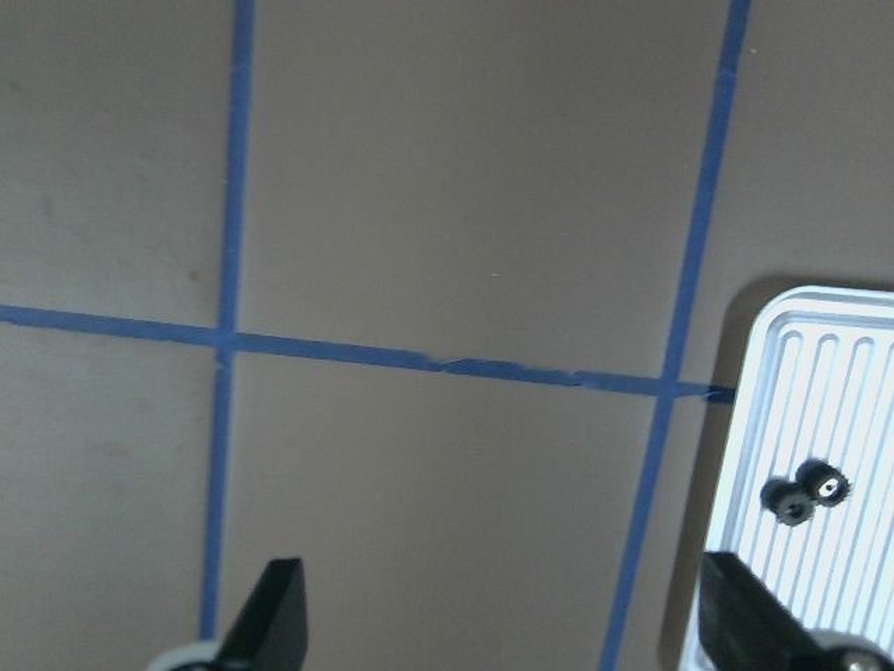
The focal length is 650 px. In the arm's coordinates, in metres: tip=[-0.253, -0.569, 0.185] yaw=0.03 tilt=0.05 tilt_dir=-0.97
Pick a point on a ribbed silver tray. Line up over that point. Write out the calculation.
Ribbed silver tray: pixel (815, 397)
Where the gripper would land: (462, 385)
Error right in the image ~ 0.196 m
Error up in the image ~ -0.012 m
Image right, in the arm's axes = (cos(yaw), sin(yaw)) = (cos(0.03), sin(0.03)) = (1.000, 0.030)
Image up, in the arm's axes = (-sin(yaw), cos(yaw)) = (-0.030, 1.000)
Move = error right * image right + error up * image up = 0.196 * (1.000, 0.030) + (-0.012) * (-0.030, 1.000) = (0.196, -0.006) m
Target = tip + move = (-0.253, -0.569) + (0.196, -0.006) = (-0.057, -0.575) m
Length of the move = sqrt(0.196**2 + (-0.006)**2) = 0.196 m
Lined up already (within 0.02 m)? 0.196 >= 0.02, so no
